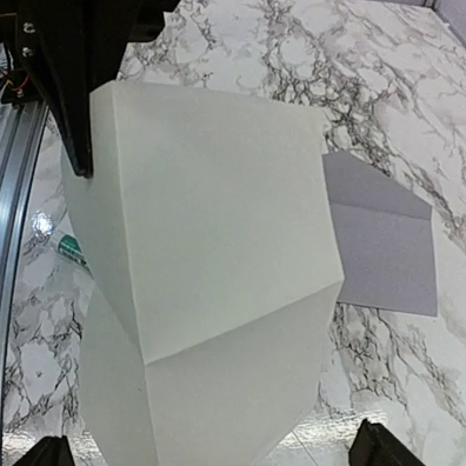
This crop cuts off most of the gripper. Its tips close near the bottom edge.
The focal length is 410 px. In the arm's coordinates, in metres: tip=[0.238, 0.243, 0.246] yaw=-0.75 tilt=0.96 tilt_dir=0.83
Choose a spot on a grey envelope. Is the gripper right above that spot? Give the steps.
Grey envelope: at (383, 221)
Spot straight below the gripper: (207, 461)
Offset right in the picture ~ 0.189 m
Offset up in the picture ~ 0.223 m
Picture right, in the arm's axes = (cos(yaw), sin(yaw)) = (cos(-0.75), sin(-0.75)) = (0.732, -0.682)
Picture up, in the arm's axes = (-sin(yaw), cos(yaw)) = (0.682, 0.732)
Move = offset right * picture right + offset up * picture up = 0.189 * (0.732, -0.682) + 0.223 * (0.682, 0.732) = (0.290, 0.034) m
Goal = tip + move = (0.238, 0.243) + (0.290, 0.034) = (0.528, 0.277) m
Length of the move = sqrt(0.290**2 + 0.034**2) = 0.292 m
Lined up (within 0.02 m)? 0.292 >= 0.02, so no
